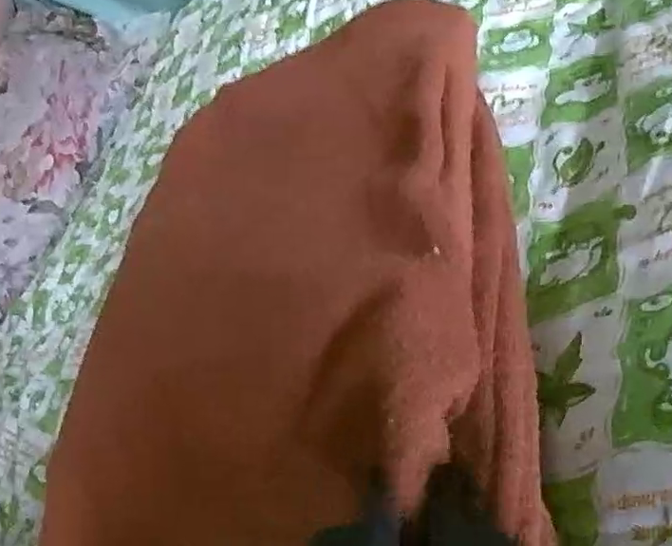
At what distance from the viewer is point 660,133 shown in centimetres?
17.0

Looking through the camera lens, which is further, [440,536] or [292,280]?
[292,280]

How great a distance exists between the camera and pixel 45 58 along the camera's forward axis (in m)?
0.680

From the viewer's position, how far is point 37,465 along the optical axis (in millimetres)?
348

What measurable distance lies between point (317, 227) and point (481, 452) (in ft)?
0.341

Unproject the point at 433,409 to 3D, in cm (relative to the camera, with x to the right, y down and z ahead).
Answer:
(2.1, 3.0, 12.4)

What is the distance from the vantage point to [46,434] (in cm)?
37.2

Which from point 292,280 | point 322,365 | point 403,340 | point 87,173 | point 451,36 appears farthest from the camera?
point 87,173

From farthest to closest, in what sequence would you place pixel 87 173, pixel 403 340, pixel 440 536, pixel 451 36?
pixel 87 173 > pixel 451 36 > pixel 403 340 > pixel 440 536

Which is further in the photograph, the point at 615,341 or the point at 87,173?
the point at 87,173

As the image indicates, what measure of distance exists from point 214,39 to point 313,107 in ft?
1.131

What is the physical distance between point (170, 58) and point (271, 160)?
44.3 centimetres

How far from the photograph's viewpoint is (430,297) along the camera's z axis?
0.147 metres

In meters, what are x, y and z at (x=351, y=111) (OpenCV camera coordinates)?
(0.006, -0.068, 0.241)

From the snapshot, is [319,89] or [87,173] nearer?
[319,89]

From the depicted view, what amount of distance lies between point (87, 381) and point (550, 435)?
0.675ft

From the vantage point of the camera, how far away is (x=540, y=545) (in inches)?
4.44

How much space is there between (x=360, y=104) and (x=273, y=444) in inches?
5.66

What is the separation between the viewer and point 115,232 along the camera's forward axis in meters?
0.504

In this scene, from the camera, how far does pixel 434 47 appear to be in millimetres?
223

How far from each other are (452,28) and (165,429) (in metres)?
0.194

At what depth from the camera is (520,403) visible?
13.3 centimetres

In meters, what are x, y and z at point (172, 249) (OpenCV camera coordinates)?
(-0.077, -0.012, 0.267)
